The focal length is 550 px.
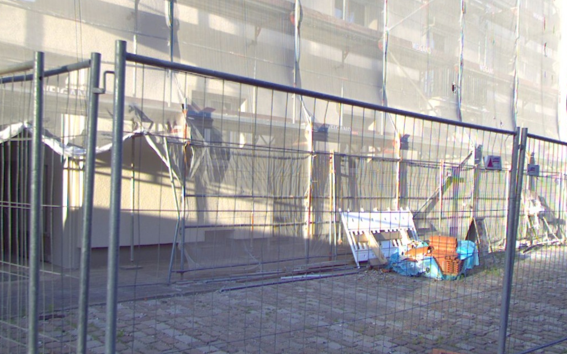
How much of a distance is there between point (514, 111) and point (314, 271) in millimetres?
9277

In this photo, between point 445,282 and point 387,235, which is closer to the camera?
point 445,282

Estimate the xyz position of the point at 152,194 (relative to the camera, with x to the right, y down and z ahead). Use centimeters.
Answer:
(-226, 30, 932)

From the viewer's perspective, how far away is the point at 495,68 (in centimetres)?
1799

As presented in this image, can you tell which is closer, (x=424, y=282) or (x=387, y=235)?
(x=424, y=282)

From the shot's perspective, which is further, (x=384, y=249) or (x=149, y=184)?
(x=384, y=249)

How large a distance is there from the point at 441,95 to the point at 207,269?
9004mm

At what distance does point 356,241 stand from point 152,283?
3.97 m

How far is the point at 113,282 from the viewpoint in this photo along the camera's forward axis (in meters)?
7.31

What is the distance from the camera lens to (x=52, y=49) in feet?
7.48

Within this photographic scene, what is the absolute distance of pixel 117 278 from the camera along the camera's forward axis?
7620 mm

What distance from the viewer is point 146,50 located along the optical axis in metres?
2.16

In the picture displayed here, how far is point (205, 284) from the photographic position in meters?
7.42

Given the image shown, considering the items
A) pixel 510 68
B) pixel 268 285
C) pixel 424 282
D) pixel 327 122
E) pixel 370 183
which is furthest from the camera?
pixel 510 68

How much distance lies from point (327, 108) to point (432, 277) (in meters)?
4.66

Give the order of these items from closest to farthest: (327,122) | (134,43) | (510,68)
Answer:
(134,43) → (327,122) → (510,68)

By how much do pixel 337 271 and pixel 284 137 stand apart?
7.96 ft

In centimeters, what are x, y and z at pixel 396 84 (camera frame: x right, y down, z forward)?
(284, -223, 1421)

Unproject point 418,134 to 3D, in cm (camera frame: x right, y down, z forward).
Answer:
(291, -87, 1223)

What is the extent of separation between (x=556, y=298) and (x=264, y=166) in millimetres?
5589

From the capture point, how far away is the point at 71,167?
854 cm

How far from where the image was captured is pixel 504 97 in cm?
1828

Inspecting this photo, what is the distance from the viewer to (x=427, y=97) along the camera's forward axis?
14.8 m
